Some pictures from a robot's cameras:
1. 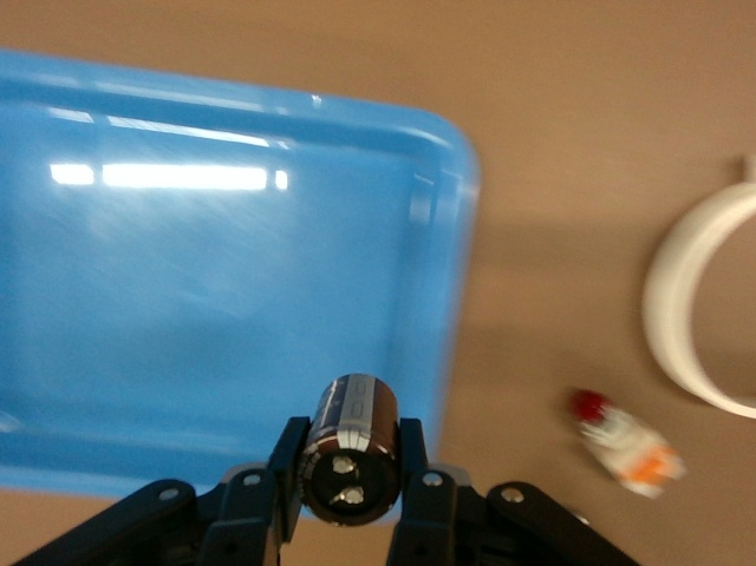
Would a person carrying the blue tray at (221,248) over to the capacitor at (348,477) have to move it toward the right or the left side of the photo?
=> Right
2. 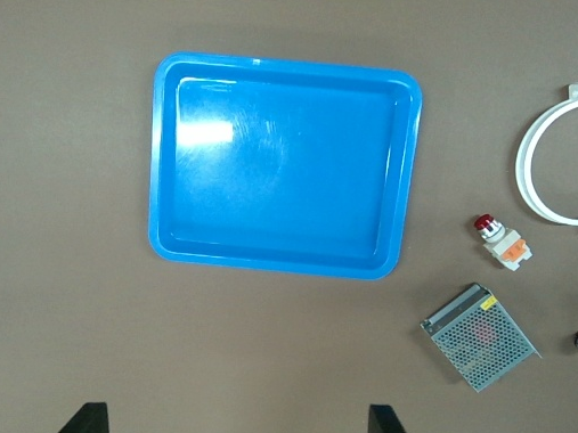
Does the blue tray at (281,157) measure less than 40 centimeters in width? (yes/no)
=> Yes
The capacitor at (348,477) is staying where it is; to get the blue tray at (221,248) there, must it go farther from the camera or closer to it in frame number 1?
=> Closer
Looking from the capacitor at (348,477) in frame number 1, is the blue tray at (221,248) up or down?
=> Up
